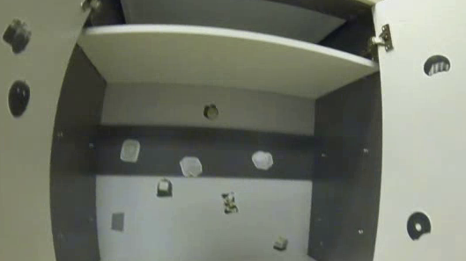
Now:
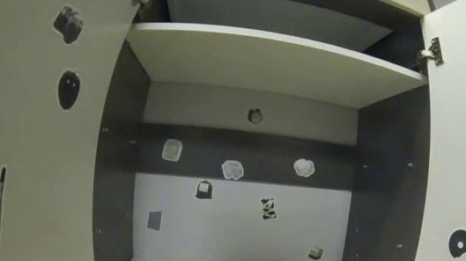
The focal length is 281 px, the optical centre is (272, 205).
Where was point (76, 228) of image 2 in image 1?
[36, 231]
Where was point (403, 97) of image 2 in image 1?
[357, 85]
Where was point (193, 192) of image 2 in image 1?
[153, 191]
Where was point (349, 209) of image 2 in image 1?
[310, 199]
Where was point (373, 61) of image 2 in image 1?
[324, 51]
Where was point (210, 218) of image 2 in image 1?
[172, 216]
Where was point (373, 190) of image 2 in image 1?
[333, 178]
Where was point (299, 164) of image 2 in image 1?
[257, 157]
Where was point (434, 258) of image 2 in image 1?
[394, 242]
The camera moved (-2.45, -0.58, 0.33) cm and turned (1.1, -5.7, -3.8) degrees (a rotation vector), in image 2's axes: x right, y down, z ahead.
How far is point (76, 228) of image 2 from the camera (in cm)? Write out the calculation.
In image 1: (36, 231)
Lens distortion: too large to triangulate
Depth ~ 23.5 cm
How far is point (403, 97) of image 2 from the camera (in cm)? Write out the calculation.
In image 1: (357, 85)
Lens distortion: too large to triangulate
Depth ~ 45.6 cm
